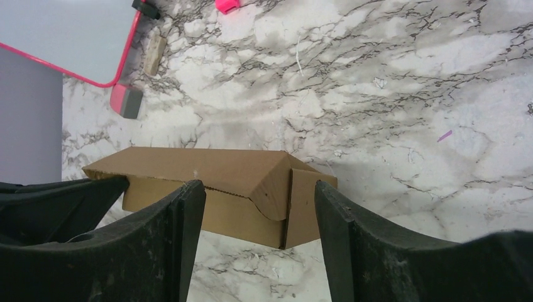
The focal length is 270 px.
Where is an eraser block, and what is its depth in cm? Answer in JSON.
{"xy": [126, 95], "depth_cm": 39.0}
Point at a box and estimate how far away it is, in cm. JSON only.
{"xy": [259, 182], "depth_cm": 15.2}
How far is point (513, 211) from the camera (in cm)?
18.2
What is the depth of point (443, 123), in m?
0.20
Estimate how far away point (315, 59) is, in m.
0.26
